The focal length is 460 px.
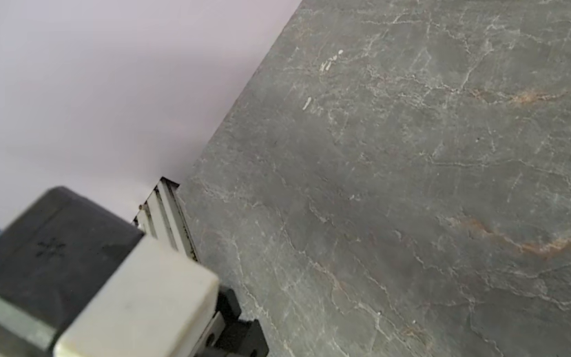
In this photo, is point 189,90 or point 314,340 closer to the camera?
point 314,340

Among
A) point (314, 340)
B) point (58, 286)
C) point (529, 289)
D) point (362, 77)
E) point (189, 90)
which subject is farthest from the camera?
point (189, 90)

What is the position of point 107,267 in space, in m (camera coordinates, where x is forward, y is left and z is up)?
(0.108, 0.038, -0.018)

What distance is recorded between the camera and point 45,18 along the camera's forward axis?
62.2 centimetres

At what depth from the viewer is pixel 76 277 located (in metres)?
0.105

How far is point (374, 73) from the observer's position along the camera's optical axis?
47.9cm

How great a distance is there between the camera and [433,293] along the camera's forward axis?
0.330 meters

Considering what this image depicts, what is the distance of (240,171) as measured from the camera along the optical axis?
0.606 m

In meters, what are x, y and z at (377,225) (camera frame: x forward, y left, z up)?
(0.397, -0.082, -0.038)

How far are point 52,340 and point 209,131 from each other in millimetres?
663

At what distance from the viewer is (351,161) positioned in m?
0.455

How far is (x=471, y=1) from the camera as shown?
0.413m

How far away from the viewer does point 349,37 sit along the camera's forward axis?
0.540m

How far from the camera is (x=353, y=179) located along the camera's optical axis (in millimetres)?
442

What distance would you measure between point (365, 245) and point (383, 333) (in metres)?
0.075

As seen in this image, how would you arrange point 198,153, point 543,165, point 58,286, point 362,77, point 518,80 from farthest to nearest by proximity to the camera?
point 198,153
point 362,77
point 518,80
point 543,165
point 58,286

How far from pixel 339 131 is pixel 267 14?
28.4 cm

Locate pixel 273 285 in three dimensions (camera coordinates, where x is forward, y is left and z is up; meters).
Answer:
(0.470, 0.009, -0.100)

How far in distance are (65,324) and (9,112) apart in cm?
65.2

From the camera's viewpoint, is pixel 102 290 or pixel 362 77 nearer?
pixel 102 290

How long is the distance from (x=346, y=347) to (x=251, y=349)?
0.633ft

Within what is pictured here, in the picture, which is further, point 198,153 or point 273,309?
point 198,153

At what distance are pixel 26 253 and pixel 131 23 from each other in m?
0.599
